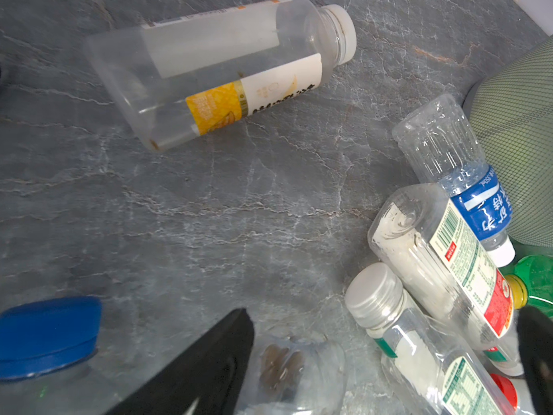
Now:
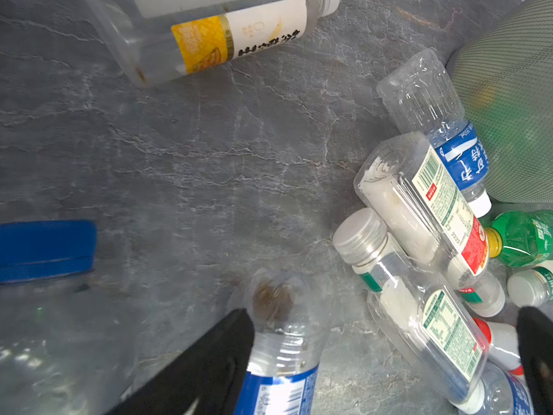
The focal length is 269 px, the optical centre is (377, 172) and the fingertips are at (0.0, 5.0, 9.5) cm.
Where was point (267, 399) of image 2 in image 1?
out of view
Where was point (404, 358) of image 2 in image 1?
out of view
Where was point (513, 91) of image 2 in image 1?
[538, 137]
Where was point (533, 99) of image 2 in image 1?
out of view
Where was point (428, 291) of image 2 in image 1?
[447, 359]
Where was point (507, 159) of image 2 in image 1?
[533, 205]
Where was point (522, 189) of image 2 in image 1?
[550, 236]
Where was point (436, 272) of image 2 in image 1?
[456, 333]
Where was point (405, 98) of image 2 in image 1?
[422, 145]
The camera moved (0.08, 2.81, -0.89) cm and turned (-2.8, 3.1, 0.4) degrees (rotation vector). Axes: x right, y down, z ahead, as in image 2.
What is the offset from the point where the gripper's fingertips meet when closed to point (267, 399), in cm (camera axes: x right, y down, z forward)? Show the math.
In image 1: out of view, so can't triangulate
Depth by eye ≈ 13.7 cm
Right of the camera ≈ -5.6 cm
Down from the camera ≈ 10.9 cm
Offset = (right, down, depth) − fingertips = (-5.6, 10.9, 13.7) − (0.0, 5.0, 9.5) = (-5.6, 5.9, 4.2) cm
If I closed now, would that point be between the fingertips? no
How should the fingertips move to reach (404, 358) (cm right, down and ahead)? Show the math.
In image 1: out of view, so can't triangulate
Depth by eye ≈ 25.5 cm
Right of the camera ≈ 2.6 cm
Down from the camera ≈ 16.5 cm
Offset = (right, down, depth) − fingertips = (2.6, 16.5, 25.5) − (0.0, 5.0, 9.5) = (2.6, 11.5, 16.0) cm
If I closed now, would that point be between the fingertips? no
